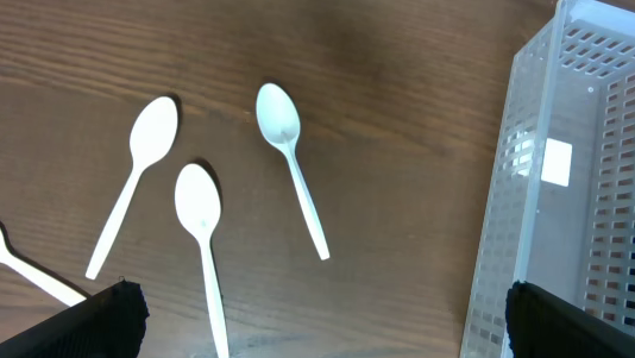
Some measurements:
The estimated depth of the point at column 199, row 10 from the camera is 15 in.
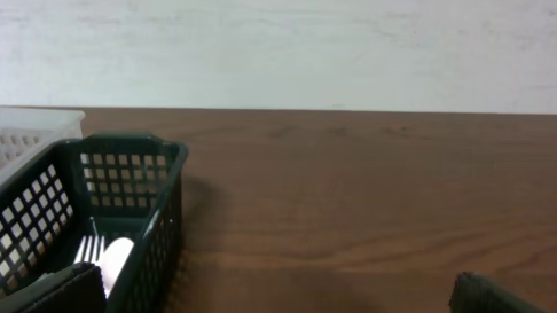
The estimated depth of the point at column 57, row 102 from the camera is 24 in.
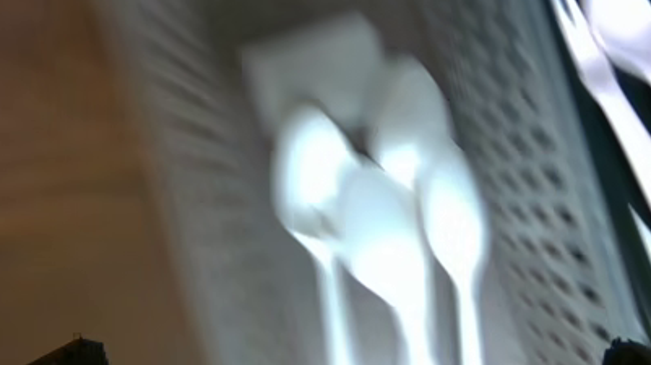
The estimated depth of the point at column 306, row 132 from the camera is 10 in.
